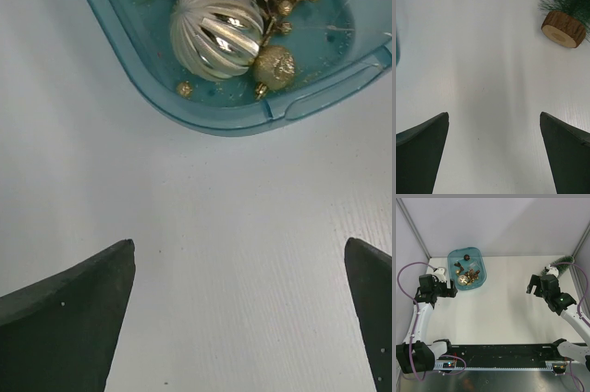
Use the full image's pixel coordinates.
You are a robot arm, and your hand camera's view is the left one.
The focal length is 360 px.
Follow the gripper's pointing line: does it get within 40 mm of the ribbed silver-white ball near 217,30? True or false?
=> true
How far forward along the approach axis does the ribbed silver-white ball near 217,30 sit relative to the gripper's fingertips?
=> 190 mm
